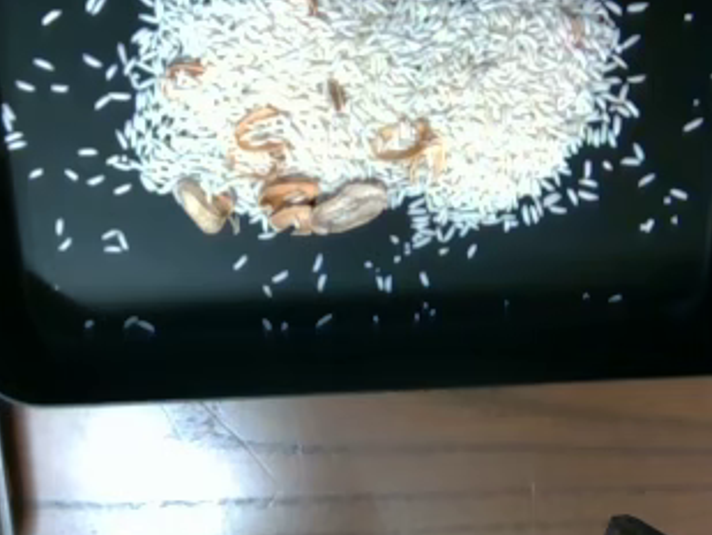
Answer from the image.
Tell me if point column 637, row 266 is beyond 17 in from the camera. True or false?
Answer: False
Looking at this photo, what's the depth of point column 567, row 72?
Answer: 27 cm
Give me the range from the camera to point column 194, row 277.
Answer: 27 cm
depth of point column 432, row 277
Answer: 28 cm
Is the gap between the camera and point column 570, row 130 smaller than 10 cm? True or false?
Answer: False
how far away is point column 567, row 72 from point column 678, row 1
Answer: 4 cm
